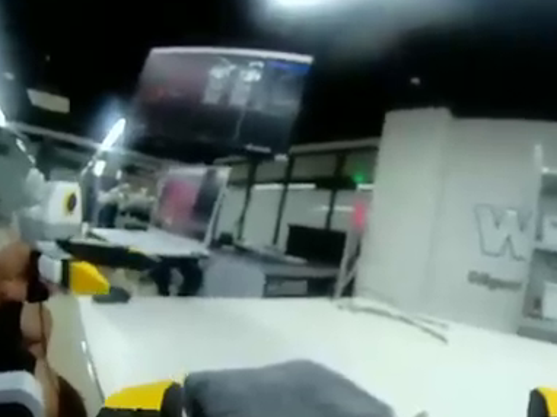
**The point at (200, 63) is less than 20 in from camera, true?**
no

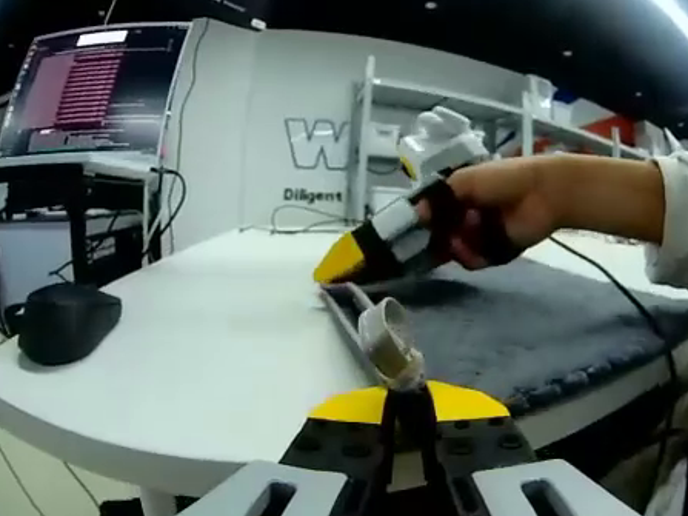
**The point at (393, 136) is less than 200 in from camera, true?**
yes

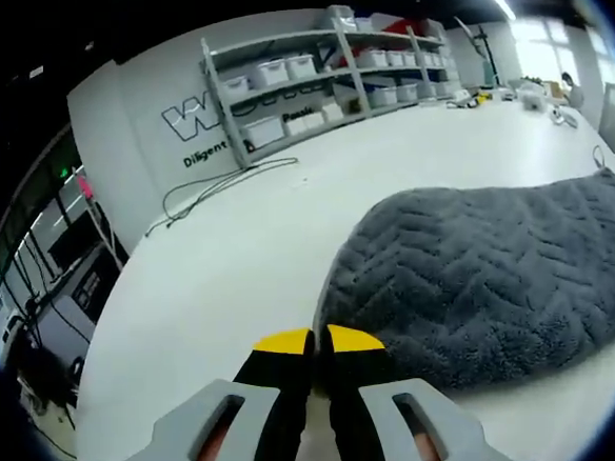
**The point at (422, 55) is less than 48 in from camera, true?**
no

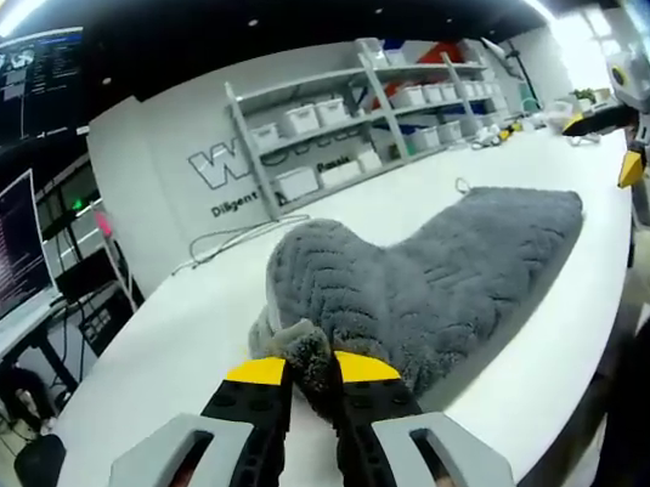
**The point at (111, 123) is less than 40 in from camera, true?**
no

